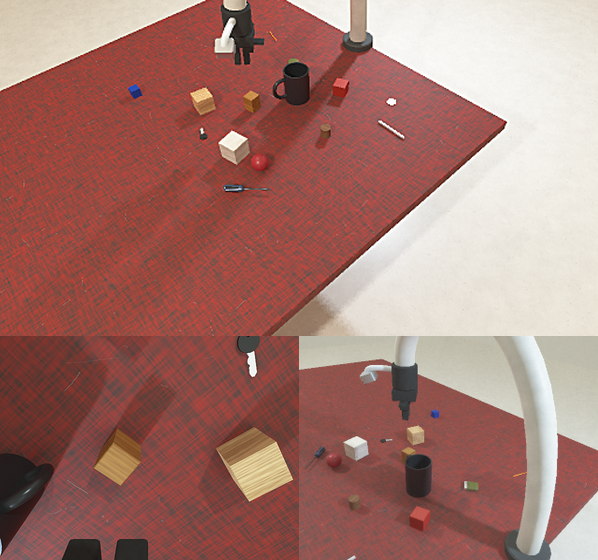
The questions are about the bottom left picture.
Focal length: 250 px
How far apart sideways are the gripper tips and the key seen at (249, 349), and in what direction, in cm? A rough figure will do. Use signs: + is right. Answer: +11
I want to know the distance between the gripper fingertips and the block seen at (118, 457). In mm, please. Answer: 102
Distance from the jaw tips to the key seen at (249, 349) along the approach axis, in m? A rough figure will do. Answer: 0.15
